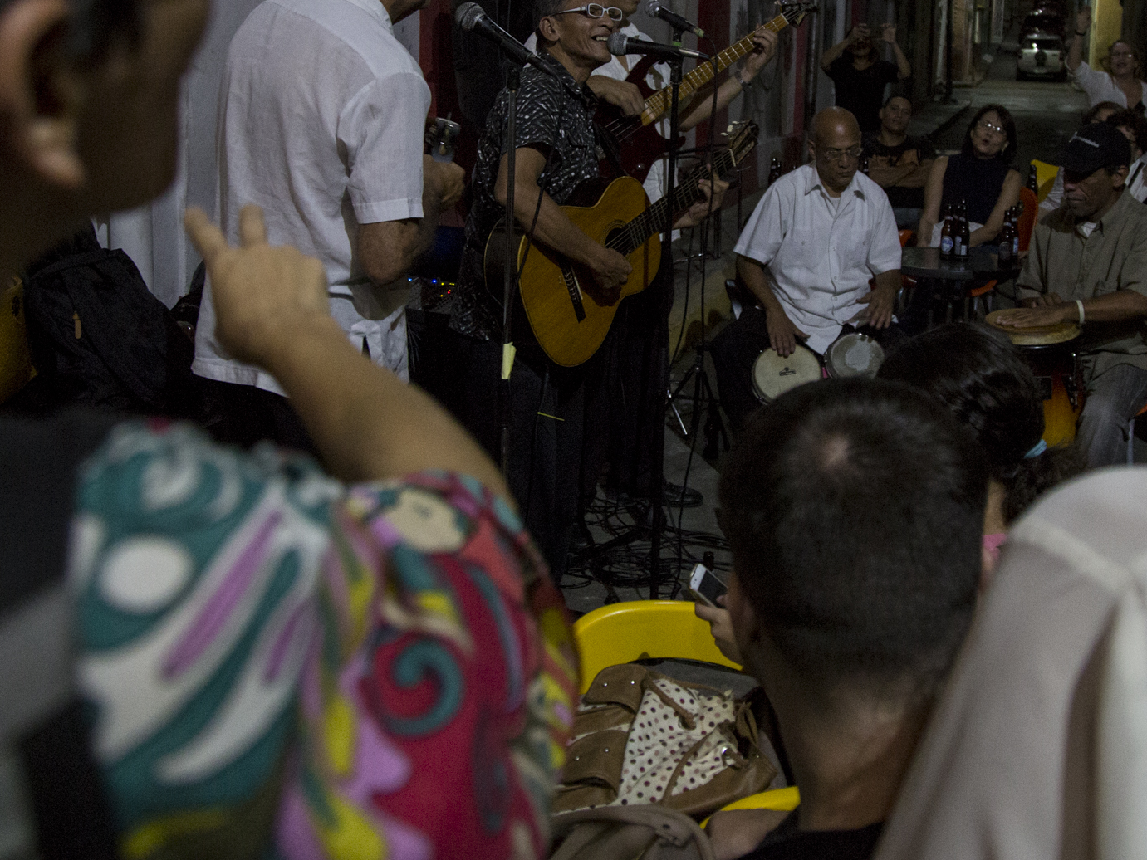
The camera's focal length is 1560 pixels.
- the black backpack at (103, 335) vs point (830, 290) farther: point (830, 290)
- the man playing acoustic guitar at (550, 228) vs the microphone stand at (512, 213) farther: man playing acoustic guitar
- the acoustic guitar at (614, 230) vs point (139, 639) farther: acoustic guitar at (614, 230)
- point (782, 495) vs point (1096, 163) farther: point (1096, 163)
